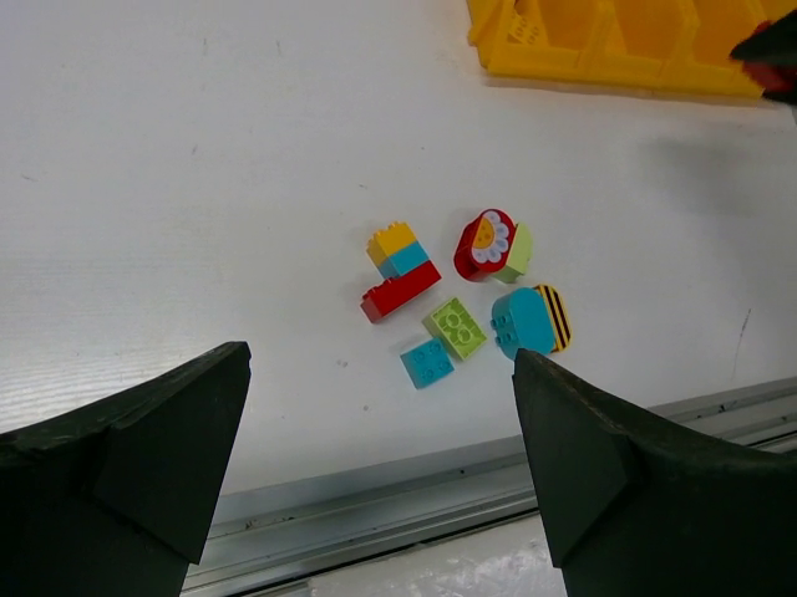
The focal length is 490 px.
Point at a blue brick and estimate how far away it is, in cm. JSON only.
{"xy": [427, 363], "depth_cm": 40.1}
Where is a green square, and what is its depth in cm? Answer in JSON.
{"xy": [450, 322], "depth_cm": 41.9}
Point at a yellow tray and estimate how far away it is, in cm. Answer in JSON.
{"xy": [649, 44], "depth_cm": 57.6}
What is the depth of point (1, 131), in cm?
35.2
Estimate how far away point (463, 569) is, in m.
0.382
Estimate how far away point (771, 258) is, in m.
0.603
